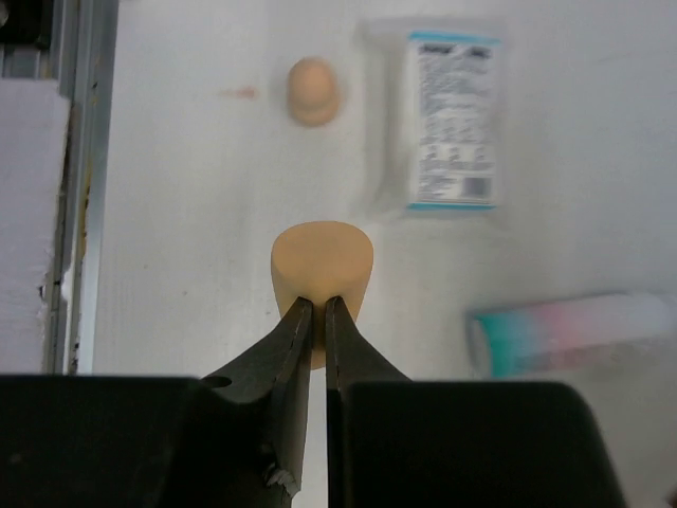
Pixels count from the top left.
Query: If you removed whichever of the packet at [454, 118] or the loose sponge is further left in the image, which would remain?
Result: the packet
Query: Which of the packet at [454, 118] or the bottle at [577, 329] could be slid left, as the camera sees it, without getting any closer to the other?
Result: the packet
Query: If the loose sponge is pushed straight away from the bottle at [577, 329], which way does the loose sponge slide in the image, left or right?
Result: left
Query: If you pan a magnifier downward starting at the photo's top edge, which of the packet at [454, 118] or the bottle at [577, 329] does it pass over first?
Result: the packet
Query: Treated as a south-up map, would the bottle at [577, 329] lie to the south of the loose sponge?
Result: no
